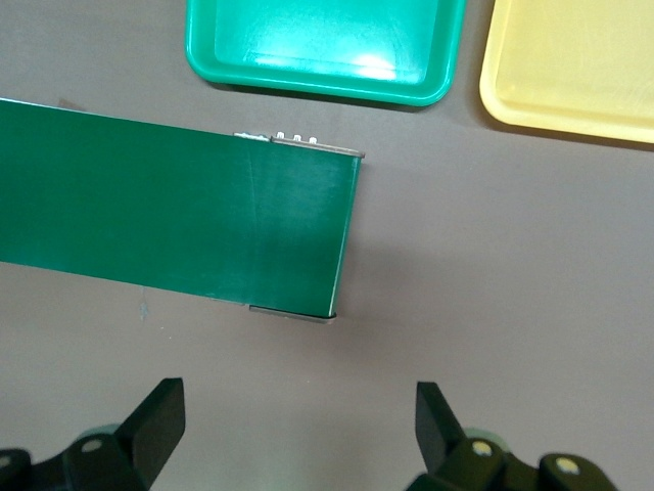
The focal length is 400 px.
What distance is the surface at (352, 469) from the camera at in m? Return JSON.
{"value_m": 0.485}
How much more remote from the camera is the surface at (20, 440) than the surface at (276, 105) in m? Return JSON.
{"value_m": 0.099}
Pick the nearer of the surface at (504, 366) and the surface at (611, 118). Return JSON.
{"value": "surface at (611, 118)"}
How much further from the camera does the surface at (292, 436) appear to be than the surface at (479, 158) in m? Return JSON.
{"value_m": 0.079}
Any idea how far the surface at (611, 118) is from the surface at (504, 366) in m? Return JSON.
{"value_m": 0.279}
